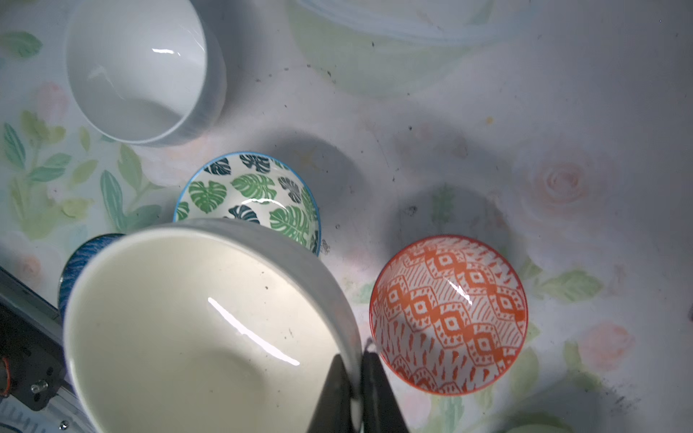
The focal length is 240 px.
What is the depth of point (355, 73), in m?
0.235
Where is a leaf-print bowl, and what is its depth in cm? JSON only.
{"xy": [246, 187], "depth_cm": 22.5}
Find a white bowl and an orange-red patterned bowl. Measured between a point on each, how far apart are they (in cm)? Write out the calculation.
White bowl: at (143, 51), depth ~ 22.9 cm
Orange-red patterned bowl: at (448, 300), depth ~ 23.0 cm
Difference across the image ~ 36.2 cm
Depth difference = 23.0 - 22.9 = 0.1 cm
Total distance = sqrt(difference across the image**2 + depth difference**2) = sqrt(36.2**2 + 0.1**2) = 36.2 cm
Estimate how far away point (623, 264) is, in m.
0.226
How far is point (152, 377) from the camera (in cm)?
10.9
